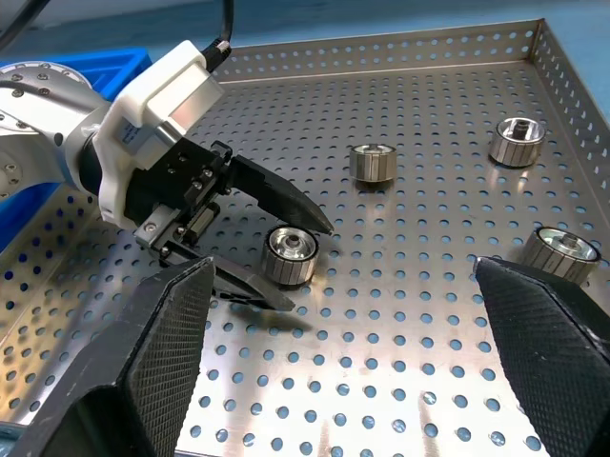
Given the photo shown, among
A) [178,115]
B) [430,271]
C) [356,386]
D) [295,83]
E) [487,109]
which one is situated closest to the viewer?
[178,115]

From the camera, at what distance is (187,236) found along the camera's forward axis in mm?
206

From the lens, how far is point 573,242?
203mm

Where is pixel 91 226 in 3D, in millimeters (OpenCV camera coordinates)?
(-173, -3, 315)

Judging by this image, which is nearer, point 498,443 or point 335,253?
point 498,443

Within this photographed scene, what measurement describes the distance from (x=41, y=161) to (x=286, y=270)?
0.503ft

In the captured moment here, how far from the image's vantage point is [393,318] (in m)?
0.22

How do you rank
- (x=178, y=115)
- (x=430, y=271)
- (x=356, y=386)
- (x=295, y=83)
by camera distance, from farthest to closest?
(x=295, y=83) > (x=430, y=271) > (x=356, y=386) > (x=178, y=115)

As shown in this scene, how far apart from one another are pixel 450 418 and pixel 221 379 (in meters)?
0.12

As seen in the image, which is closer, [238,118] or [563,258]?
[563,258]

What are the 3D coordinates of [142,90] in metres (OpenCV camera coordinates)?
(-0.060, -0.054, 0.146)

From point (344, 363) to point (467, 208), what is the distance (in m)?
0.14

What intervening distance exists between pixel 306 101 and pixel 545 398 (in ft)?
1.21

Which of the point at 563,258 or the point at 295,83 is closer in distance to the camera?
the point at 563,258

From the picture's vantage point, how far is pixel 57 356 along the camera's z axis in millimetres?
236

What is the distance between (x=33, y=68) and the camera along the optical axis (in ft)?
0.68

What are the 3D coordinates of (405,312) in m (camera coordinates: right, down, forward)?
(0.063, 0.048, 0.217)

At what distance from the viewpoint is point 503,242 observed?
0.24 m

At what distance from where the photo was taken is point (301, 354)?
0.688 feet

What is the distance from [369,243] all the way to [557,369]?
188 mm

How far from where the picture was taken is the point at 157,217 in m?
0.20

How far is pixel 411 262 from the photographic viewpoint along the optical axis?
0.784 ft

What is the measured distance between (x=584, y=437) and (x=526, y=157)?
0.26 metres
